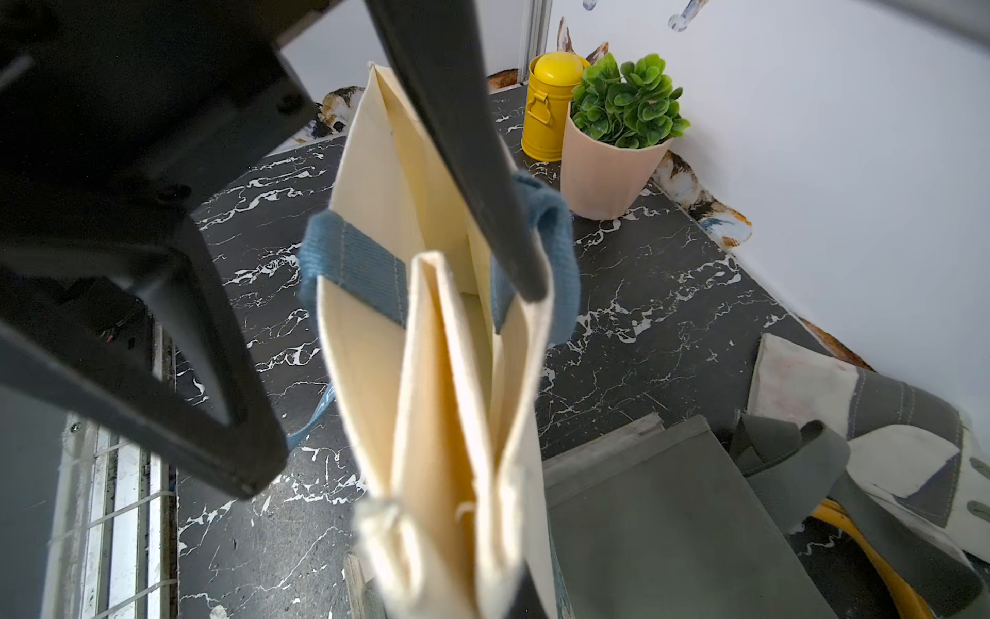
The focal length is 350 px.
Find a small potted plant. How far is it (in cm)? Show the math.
Position in the image: (624, 117)
Endpoints: (571, 101), (658, 164)
Size in the image = √((658 − 571)² + (164 − 101)²) = 107 px
Actual size ≈ 13.0 cm
Distance from the camera = focal length × actual size ÷ size in the image = 350 × 13.0 ÷ 107 = 42.5 cm
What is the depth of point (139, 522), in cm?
31.9
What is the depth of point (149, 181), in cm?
8.4
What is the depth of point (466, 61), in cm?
4.8
